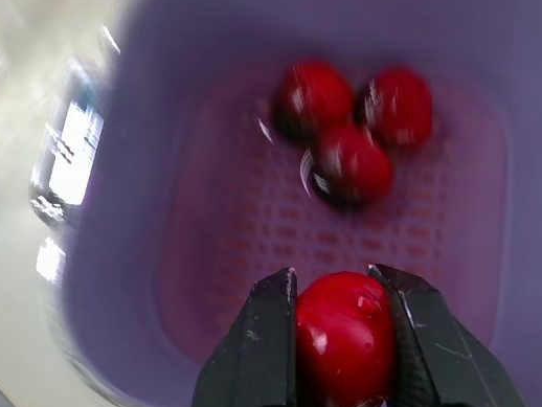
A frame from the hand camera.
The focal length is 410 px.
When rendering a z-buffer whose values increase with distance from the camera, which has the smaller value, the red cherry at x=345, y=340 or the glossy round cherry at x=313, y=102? the red cherry
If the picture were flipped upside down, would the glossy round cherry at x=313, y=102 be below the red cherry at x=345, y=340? yes
